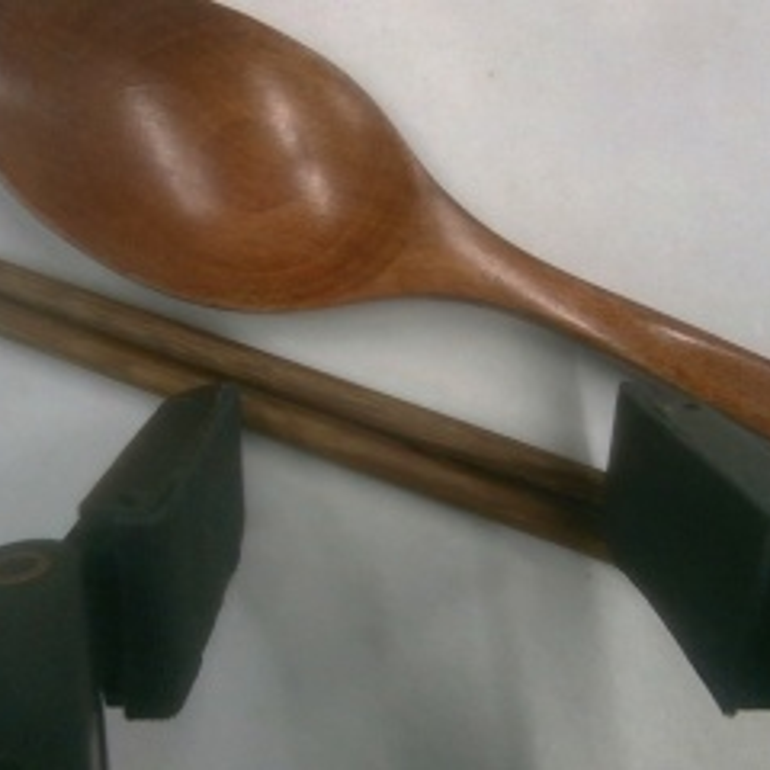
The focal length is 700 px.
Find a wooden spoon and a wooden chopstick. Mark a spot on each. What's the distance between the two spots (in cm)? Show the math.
Wooden spoon: at (181, 136), depth ≈ 9.2 cm
Wooden chopstick: at (393, 441), depth ≈ 10.7 cm
Difference in the image plane ≈ 5.0 cm
Depth difference = 10.7 − 9.2 = 1.5 cm
Total distance = √(difference in the image plane² + depth difference²) = √(5.0² + 1.5²) = 5.2 cm
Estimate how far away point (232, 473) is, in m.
0.086
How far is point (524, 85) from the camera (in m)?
0.116
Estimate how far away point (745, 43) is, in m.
0.120
